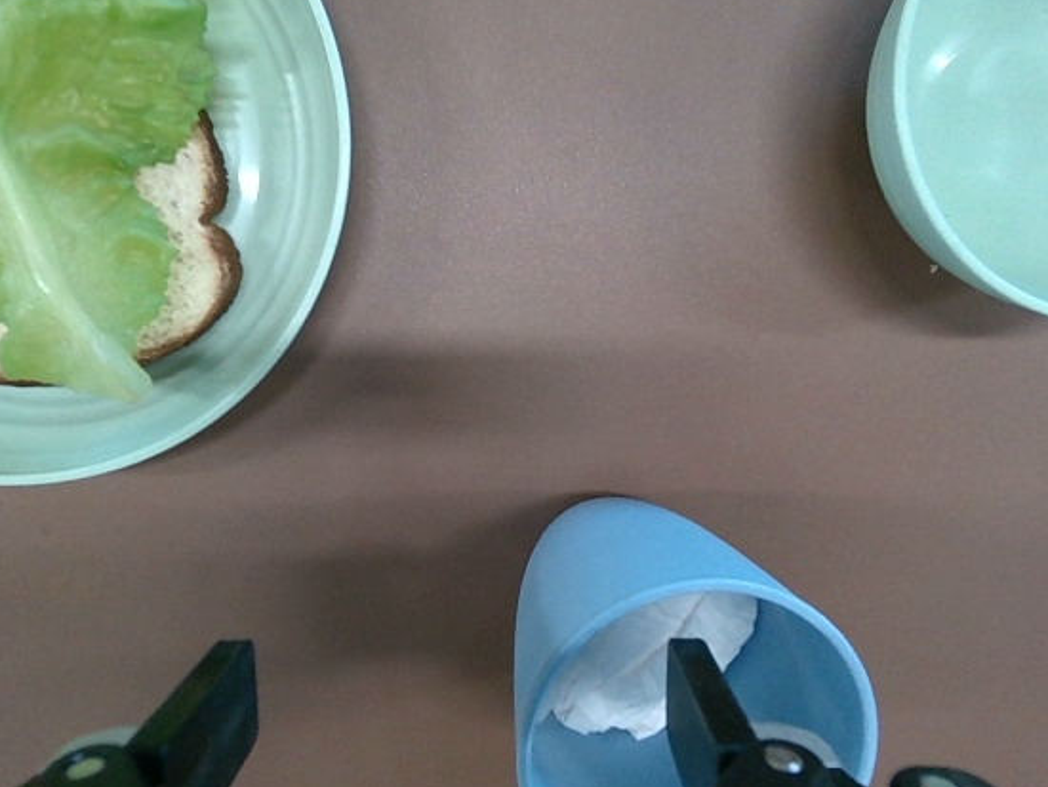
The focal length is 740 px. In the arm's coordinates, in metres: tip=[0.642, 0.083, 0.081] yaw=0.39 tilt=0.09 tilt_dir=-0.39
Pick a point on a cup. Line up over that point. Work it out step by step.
Cup: at (610, 557)
Where the gripper would land: (462, 523)
Offset right in the picture ≈ 0.038 m
Offset up in the picture ≈ 0.014 m, after correcting for the viewing angle (in raw pixels, the point is below the landing spot)
Picture right, in the arm's axes = (cos(yaw), sin(yaw)) = (cos(0.39), sin(0.39)) = (0.925, 0.380)
Picture up, in the arm's axes = (-sin(yaw), cos(yaw)) = (-0.380, 0.925)
Move = offset right · picture right + offset up · picture up = 0.038 · (0.925, 0.380) + 0.014 · (-0.380, 0.925) = (0.030, 0.027) m
Target = tip + move = (0.642, 0.083) + (0.030, 0.027) = (0.672, 0.110) m
Length of the move = √(0.030² + 0.027²) = 0.040 m
Lined up before the move (within 0.02 m)? 0.040 ≥ 0.02, so no
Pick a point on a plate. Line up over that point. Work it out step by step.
Plate: at (281, 113)
Where the gripper would land: (462, 523)
Offset right in the picture ≈ -0.052 m
Offset up in the picture ≈ 0.134 m
Picture right, in the arm's axes = (cos(yaw), sin(yaw)) = (cos(0.39), sin(0.39)) = (0.925, 0.380)
Picture up, in the arm's axes = (-sin(yaw), cos(yaw)) = (-0.380, 0.925)
Move = offset right · picture right + offset up · picture up = -0.052 · (0.925, 0.380) + 0.134 · (-0.380, 0.925) = (-0.099, 0.104) m
Target = tip + move = (0.642, 0.083) + (-0.099, 0.104) = (0.543, 0.187) m
Length of the move = √((-0.099)² + 0.104²) = 0.144 m
Lined up before the move (within 0.02 m)? 0.144 ≥ 0.02, so no
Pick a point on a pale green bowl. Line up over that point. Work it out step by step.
Pale green bowl: at (991, 67)
Where the gripper would land: (462, 523)
Offset right in the picture ≈ 0.173 m
Offset up in the picture ≈ 0.147 m
Picture right, in the arm's axes = (cos(yaw), sin(yaw)) = (cos(0.39), sin(0.39)) = (0.925, 0.380)
Picture up, in the arm's axes = (-sin(yaw), cos(yaw)) = (-0.380, 0.925)
Move = offset right · picture right + offset up · picture up = 0.173 · (0.925, 0.380) + 0.147 · (-0.380, 0.925) = (0.104, 0.202) m
Target = tip + move = (0.642, 0.083) + (0.104, 0.202) = (0.746, 0.285) m
Length of the move = √(0.104² + 0.202²) = 0.227 m
Lined up before the move (within 0.02 m)? 0.227 ≥ 0.02, so no
